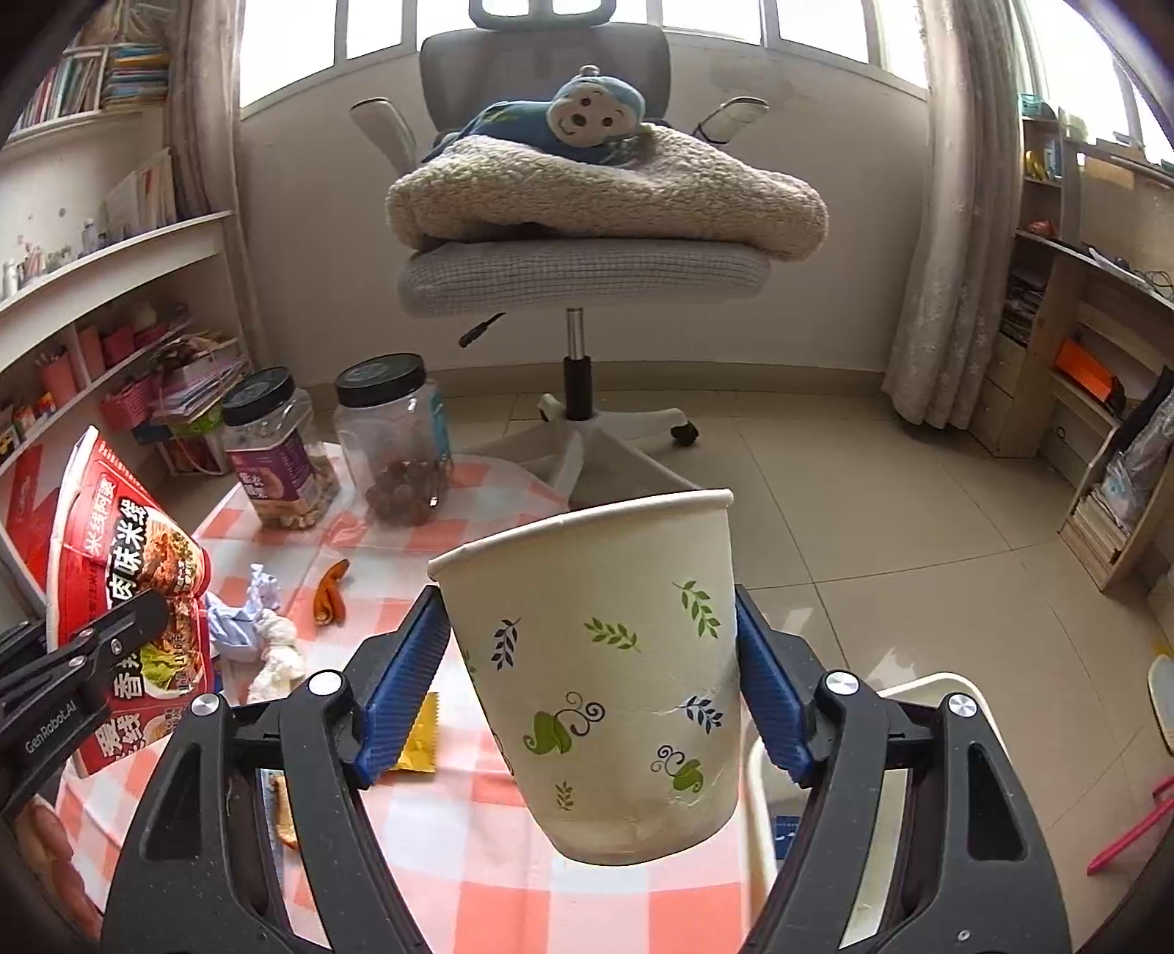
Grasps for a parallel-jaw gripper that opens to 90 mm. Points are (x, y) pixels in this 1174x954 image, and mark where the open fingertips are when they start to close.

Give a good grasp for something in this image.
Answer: [[317, 628], [354, 564]]

